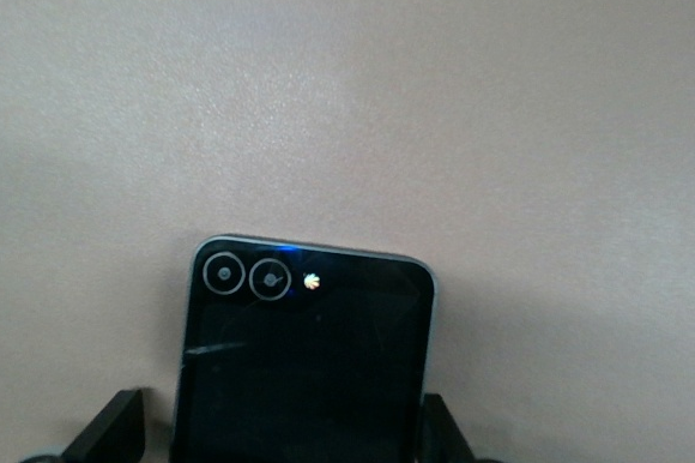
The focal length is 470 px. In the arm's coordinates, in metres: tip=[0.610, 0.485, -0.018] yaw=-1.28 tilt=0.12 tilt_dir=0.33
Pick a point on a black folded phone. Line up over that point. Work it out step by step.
Black folded phone: pixel (302, 379)
Where the gripper would land: (284, 404)
Offset right in the picture: about 0.007 m
Offset up in the picture: about 0.017 m
Picture right, in the arm's axes = (cos(yaw), sin(yaw)) = (cos(-1.28), sin(-1.28)) = (0.287, -0.958)
Picture up, in the arm's axes = (-sin(yaw), cos(yaw)) = (0.958, 0.287)
Move = offset right * picture right + offset up * picture up = 0.007 * (0.287, -0.958) + 0.017 * (0.958, 0.287) = (0.018, -0.002) m
New position = tip + move = (0.610, 0.485) + (0.018, -0.002) = (0.628, 0.483) m
Distance to move = sqrt(0.018^2 + (-0.002)^2) = 0.018 m
Already lined up (within 0.02 m)? 0.018 < 0.02, so yes
